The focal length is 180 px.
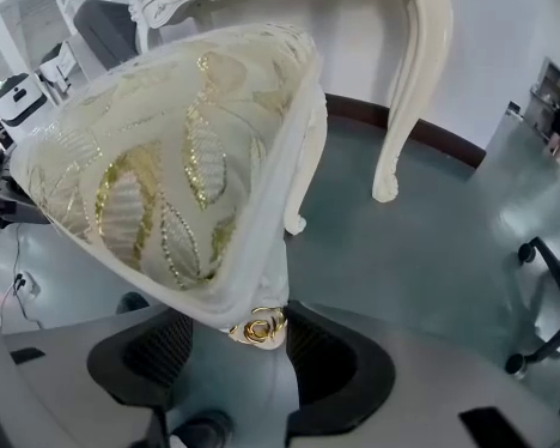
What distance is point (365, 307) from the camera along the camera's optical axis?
1.303 feet

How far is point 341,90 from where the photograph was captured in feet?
2.32

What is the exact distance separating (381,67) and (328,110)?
0.31 meters

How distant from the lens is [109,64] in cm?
48.0

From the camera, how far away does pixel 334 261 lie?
454 millimetres

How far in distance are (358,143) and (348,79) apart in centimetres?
29.4

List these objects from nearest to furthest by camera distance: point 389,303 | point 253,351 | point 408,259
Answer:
1. point 253,351
2. point 389,303
3. point 408,259

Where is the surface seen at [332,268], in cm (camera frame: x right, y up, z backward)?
(12.8, -10.9, -44.4)

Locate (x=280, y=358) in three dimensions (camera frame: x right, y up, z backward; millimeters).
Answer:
(12, -279, -337)

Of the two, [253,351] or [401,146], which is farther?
[401,146]

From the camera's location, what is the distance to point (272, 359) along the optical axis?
0.34 m

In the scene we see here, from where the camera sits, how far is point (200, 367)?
12.59 inches

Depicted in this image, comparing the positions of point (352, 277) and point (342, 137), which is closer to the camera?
point (352, 277)

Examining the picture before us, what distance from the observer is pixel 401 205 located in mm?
525

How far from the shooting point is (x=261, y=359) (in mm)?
335

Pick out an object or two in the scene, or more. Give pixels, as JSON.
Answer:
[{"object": "gold scroll ornament", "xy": [257, 328]}]

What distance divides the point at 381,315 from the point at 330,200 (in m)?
0.33

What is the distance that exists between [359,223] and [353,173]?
20.2cm
